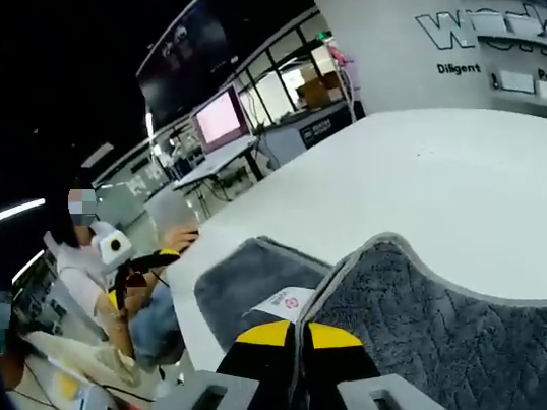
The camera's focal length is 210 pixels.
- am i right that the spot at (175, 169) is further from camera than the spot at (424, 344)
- yes
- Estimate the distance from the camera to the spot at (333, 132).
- roughly 246 centimeters
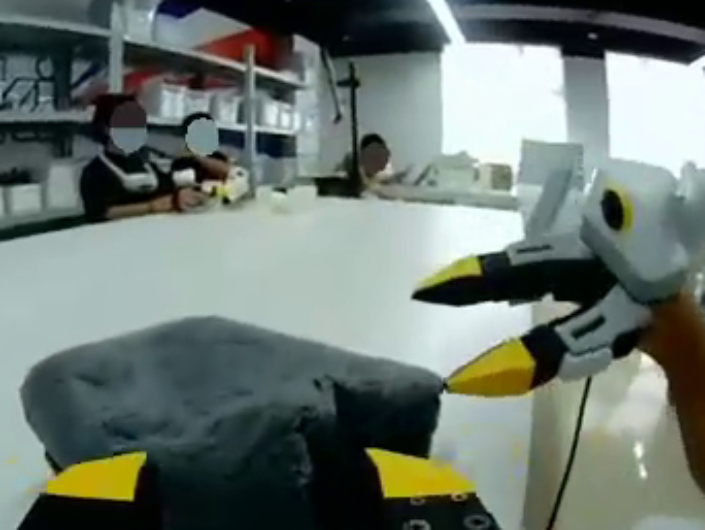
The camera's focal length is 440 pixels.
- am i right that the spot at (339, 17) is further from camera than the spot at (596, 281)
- yes
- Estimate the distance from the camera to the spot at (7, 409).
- roughly 24 centimeters
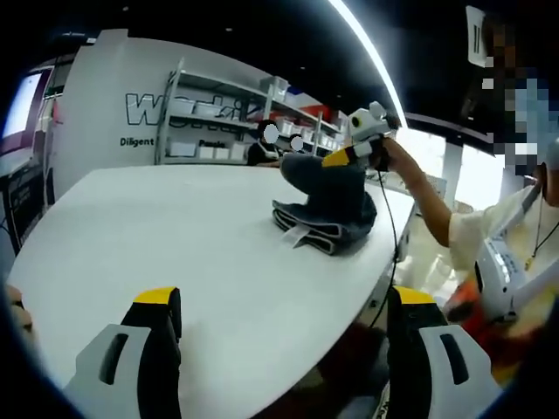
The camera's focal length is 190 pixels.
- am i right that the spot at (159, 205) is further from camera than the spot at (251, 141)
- no
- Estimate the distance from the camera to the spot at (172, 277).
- roughly 16 centimeters
